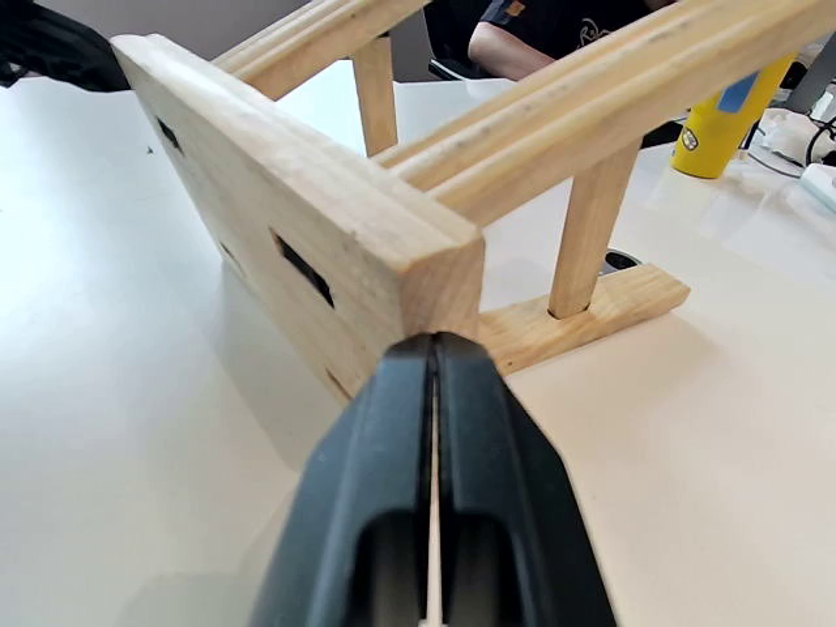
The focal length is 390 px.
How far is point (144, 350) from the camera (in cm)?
22.9
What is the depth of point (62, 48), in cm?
21.2
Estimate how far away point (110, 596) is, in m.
0.145
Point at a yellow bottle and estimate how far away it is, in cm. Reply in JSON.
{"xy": [719, 124], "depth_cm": 48.4}
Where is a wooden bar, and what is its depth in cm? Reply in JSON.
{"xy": [598, 188], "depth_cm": 19.2}
